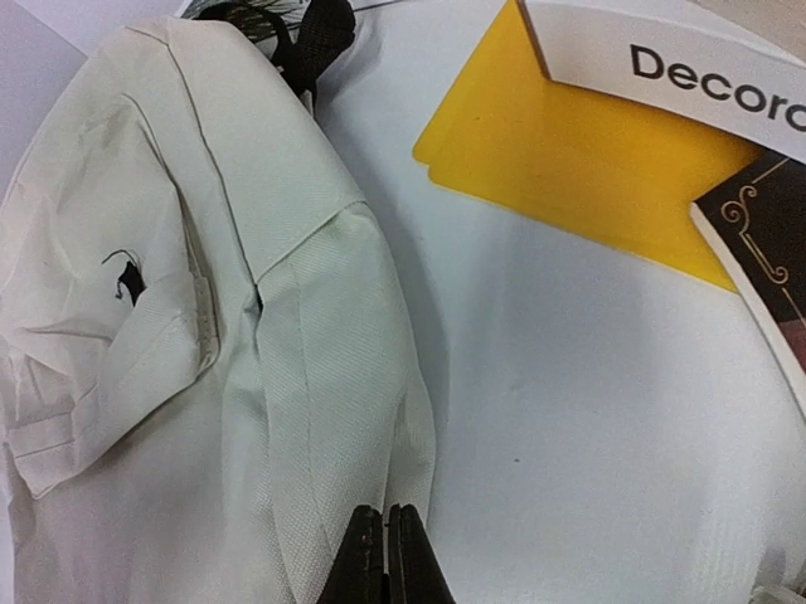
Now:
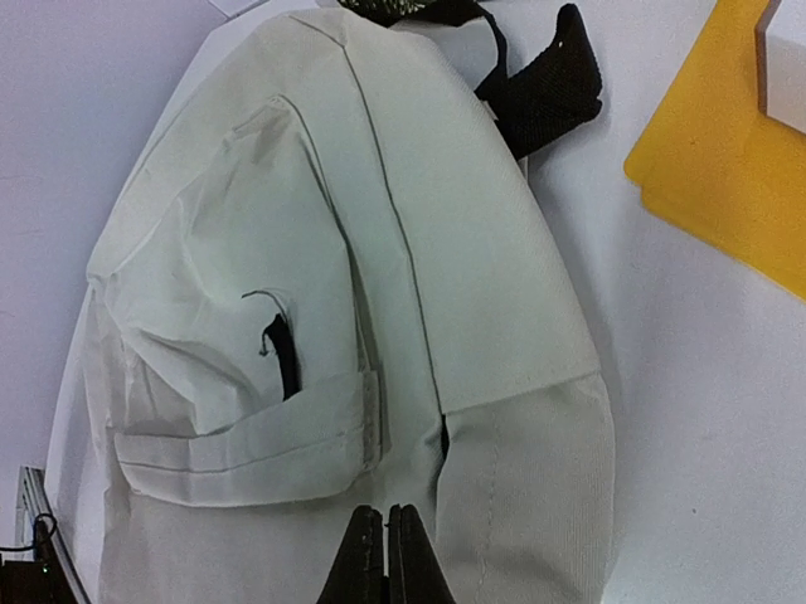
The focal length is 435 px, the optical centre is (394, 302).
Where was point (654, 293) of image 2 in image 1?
[443, 259]
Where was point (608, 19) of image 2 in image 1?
[408, 25]
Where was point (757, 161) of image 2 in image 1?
[541, 123]
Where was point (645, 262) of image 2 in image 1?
[433, 232]
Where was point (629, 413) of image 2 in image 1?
[432, 373]
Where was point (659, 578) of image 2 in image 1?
[499, 530]
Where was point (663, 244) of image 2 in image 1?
[449, 213]
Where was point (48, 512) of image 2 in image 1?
out of view
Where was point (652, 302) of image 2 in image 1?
[443, 267]
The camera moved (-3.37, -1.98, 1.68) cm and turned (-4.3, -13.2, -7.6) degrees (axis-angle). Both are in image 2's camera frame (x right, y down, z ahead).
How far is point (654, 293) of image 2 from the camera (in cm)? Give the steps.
In image 1: (443, 259)
Lens distortion: too large to triangulate
Depth: about 13.3 cm
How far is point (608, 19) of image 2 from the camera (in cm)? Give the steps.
In image 1: (408, 25)
Lens distortion: too large to triangulate
Depth: about 16.8 cm
